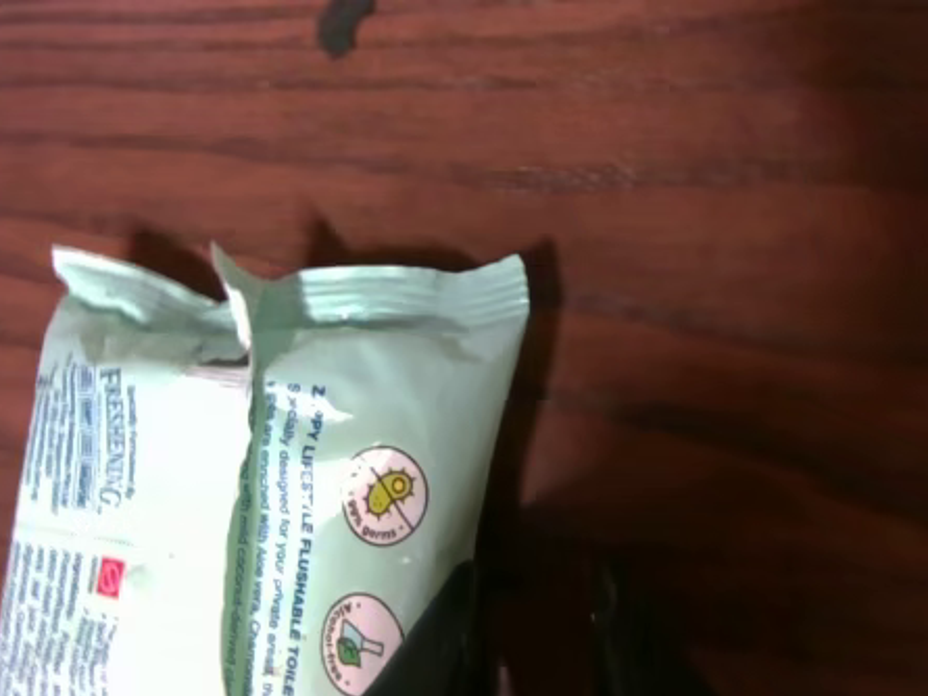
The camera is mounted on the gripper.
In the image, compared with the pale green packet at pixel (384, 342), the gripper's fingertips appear lower.
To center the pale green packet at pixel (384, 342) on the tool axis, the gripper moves 1.9 centimetres left and 3.7 centimetres up.
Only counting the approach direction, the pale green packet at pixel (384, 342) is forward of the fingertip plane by 1.3 centimetres.
